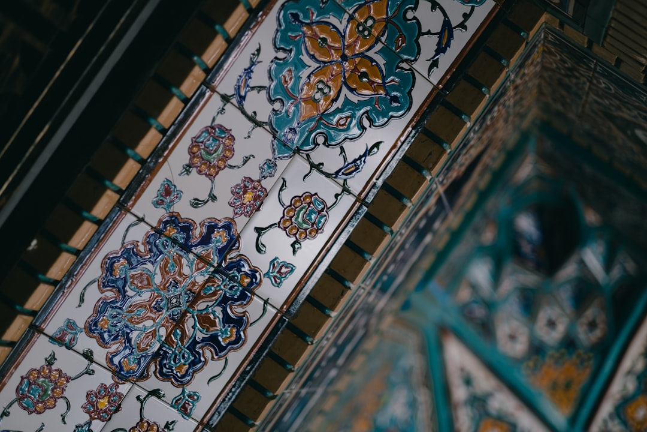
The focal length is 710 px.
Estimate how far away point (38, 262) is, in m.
0.88
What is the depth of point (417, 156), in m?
0.99
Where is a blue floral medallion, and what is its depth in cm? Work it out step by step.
Location: (172, 300)
Edge pixels: (109, 367), (236, 230)
Size in pixels = sqrt((236 - 109)**2 + (367 - 230)**2) = 187 px
Actual size ~ 25.0 cm
Depth = focal length * actual size / size in pixels = 710 * 25.0 / 187 = 94.9 cm
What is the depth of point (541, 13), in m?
0.97
